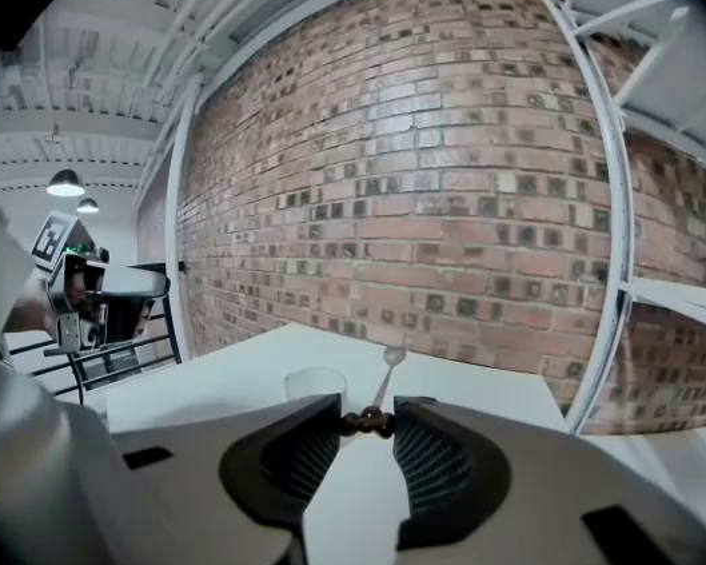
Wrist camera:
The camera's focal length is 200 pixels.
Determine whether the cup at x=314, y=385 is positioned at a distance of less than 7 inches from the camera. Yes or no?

No

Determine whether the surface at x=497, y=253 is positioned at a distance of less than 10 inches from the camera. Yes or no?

No

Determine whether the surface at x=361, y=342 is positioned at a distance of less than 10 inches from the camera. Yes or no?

No

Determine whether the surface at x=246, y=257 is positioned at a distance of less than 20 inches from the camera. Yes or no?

No

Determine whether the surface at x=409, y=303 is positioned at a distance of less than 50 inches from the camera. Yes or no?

Yes

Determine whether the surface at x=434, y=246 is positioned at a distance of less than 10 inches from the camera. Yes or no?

No

